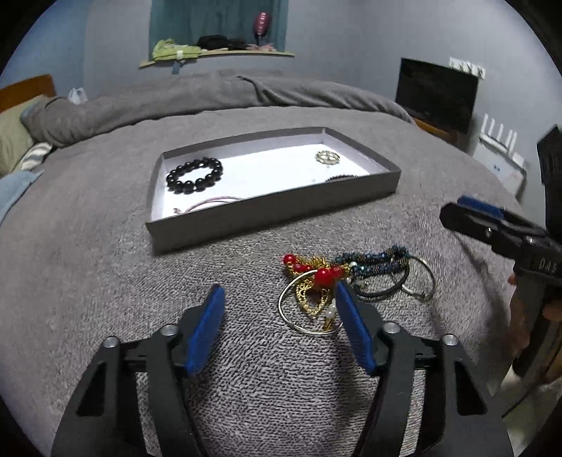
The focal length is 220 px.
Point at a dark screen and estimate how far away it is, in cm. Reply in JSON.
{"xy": [436, 93], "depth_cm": 100.4}
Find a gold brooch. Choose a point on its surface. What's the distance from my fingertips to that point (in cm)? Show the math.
Where the fingertips would meet: at (280, 289), depth: about 13.1 cm
Gold brooch: at (327, 156), depth: about 33.2 cm
Forward = object depth - fingertip depth = 33.2 - 13.1 = 20.1 cm
Right of the fingertips: about 7.5 cm
Down from the fingertips: about -15.7 cm
Total distance = sqrt(forward^2 + right^2 + down^2) = sqrt(20.1^2 + 7.5^2 + (-15.7)^2) = 26.6 cm
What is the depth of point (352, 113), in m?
0.70
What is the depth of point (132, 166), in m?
0.32
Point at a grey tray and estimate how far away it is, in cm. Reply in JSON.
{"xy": [267, 214], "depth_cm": 19.5}
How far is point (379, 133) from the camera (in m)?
0.51
